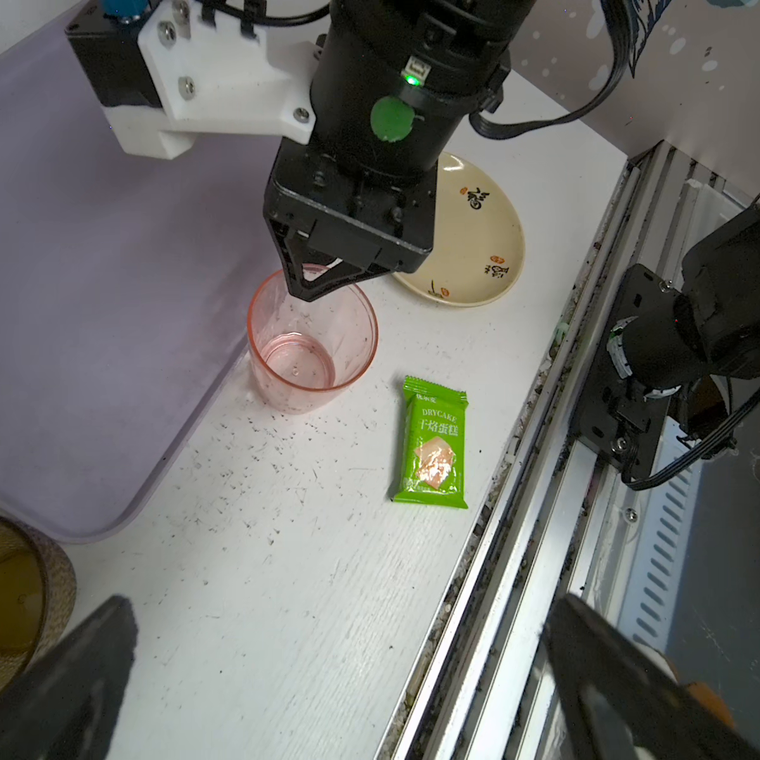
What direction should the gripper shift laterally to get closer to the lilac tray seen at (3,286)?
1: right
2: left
2: left

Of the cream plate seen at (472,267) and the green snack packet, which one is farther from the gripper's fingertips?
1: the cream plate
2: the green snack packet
1: the cream plate

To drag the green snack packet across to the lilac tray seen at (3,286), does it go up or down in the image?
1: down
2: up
2: up

